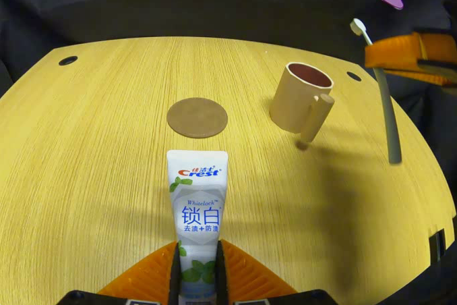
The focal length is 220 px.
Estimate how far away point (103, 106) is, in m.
0.33
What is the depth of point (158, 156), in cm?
27.8
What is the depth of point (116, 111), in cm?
32.2
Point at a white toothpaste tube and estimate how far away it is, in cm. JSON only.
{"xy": [195, 166], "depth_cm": 13.2}
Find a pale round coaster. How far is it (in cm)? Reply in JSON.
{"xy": [195, 114], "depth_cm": 33.0}
